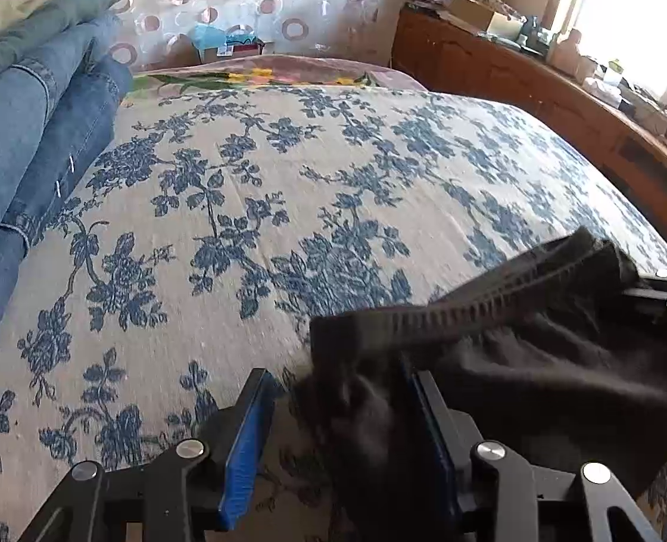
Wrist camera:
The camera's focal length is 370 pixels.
How far away does the wooden dresser @ (557, 112) sit from the point where this was shot (mm)?
1184 millimeters
